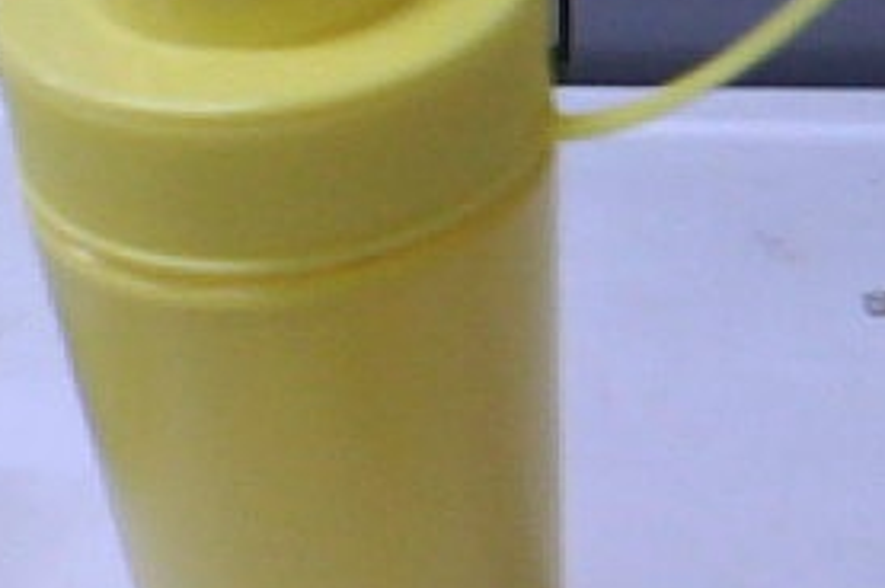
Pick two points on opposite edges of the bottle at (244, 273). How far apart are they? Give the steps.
Physical size: about 5.1 cm
Opposite edges: (50, 282), (548, 261)
Size in the image = sqrt((548 - 50)^2 + (282 - 261)^2) = 498 px
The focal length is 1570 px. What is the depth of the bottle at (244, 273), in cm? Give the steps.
Depth = focal length * physical size / size in the image = 1570 * 5.1 / 498 = 16.1 cm
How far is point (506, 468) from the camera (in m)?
0.177
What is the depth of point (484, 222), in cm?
15.1
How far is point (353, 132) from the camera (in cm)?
14.3
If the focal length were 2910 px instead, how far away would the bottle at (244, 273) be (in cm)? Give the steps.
Depth = focal length * physical size / size in the image = 2910 * 5.1 / 498 = 29.8 cm
